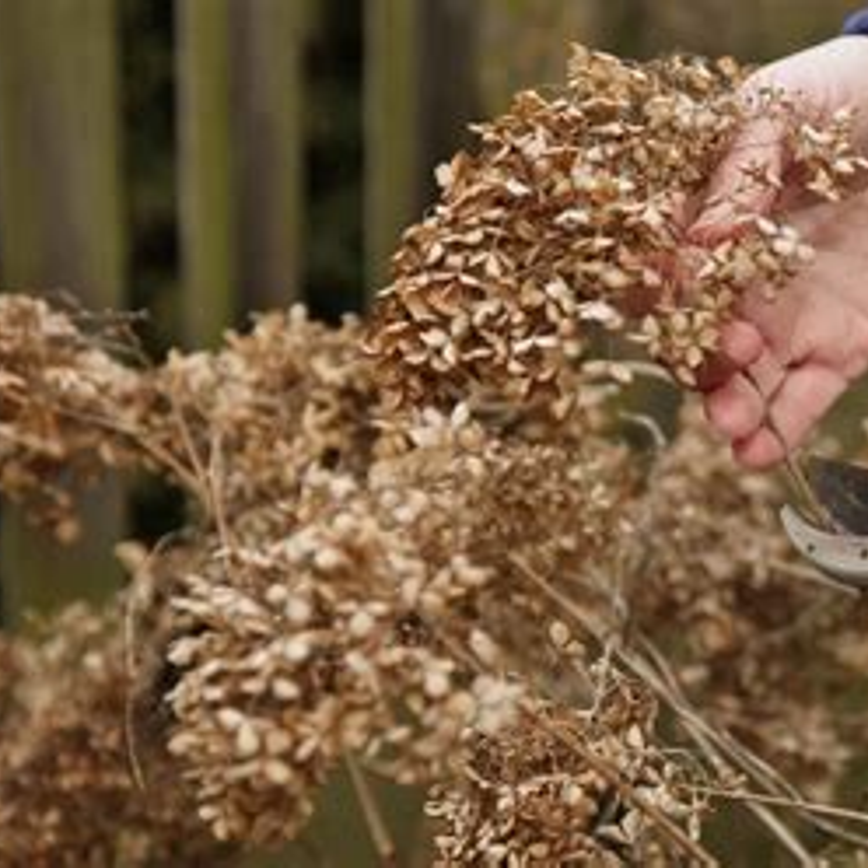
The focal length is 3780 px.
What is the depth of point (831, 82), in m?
1.374
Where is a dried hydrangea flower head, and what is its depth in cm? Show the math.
Location: (589, 232)
Edge pixels: (379, 358), (848, 113)
Apparent span = sqrt((848 - 379)^2 + (358 - 113)^2) = 529 px
Real span ≈ 16.4 cm
Distance from the camera = focal length * real span / apparent span = 3780 * 16.4 / 529 = 117.2 cm
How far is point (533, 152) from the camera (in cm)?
116.3
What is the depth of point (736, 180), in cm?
126.1
